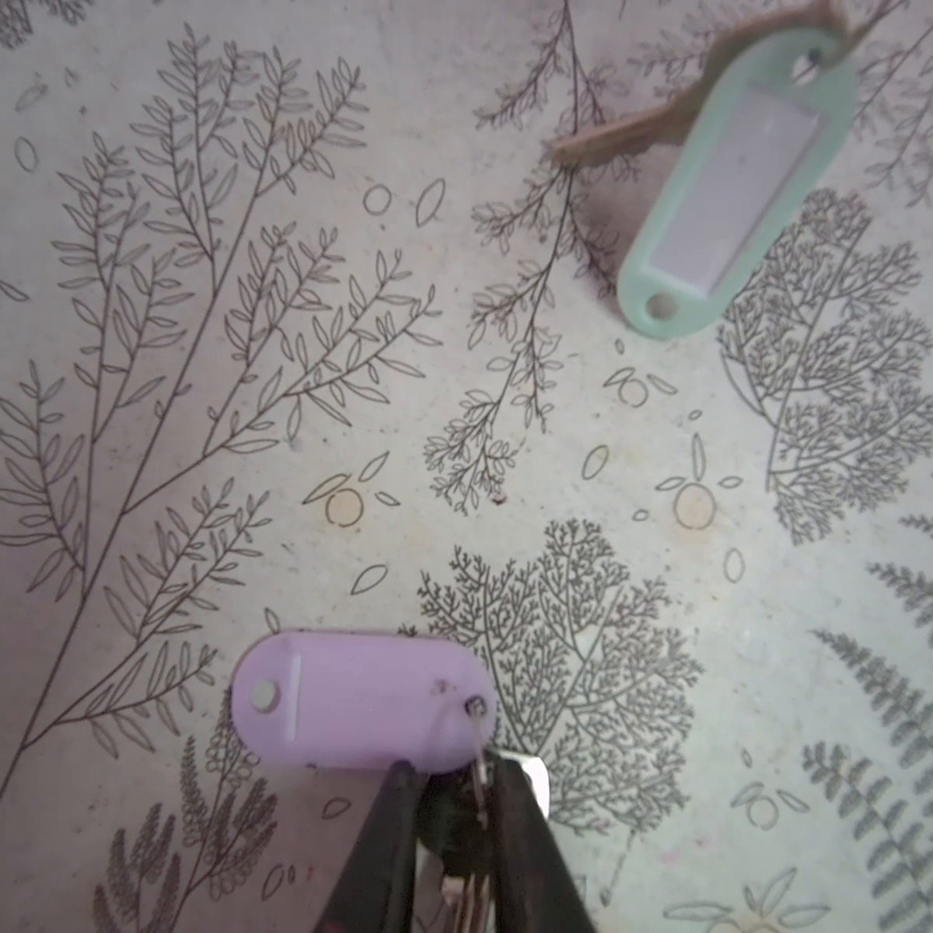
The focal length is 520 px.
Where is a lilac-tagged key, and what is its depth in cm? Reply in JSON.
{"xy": [336, 697], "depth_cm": 9.7}
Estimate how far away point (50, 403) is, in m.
0.104
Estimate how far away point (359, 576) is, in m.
0.104
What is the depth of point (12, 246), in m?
0.107
